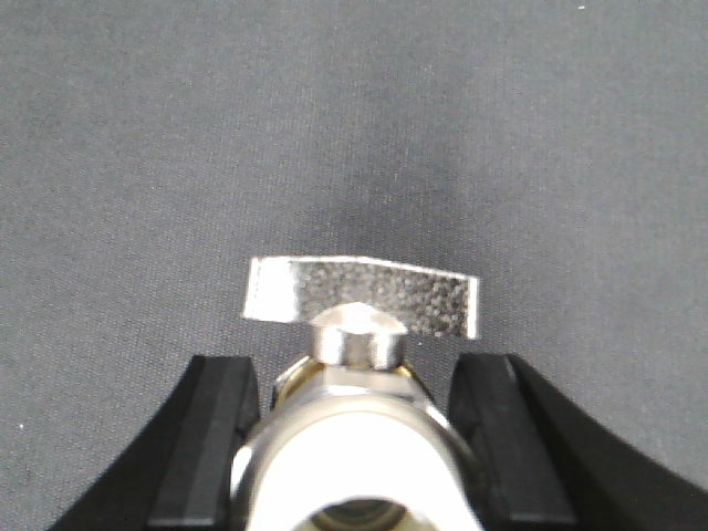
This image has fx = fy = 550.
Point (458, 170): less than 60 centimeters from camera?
yes
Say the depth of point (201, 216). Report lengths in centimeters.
The camera sees point (201, 216) at a depth of 29.5 centimeters.
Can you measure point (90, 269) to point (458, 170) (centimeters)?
The distance of point (90, 269) from point (458, 170) is about 20.3 centimeters.
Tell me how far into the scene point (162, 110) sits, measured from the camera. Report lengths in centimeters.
The depth of point (162, 110) is 31.0 centimeters.
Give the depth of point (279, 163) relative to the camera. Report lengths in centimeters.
Point (279, 163) has a depth from the camera of 30.4 centimeters.
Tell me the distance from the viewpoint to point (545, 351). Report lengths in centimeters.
The camera's distance to point (545, 351) comes out to 28.0 centimeters.
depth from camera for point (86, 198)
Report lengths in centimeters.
From the look of it, point (86, 198) is 29.7 centimeters from the camera.
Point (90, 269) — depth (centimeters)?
Seen from the camera, point (90, 269) lies at a depth of 28.7 centimeters.
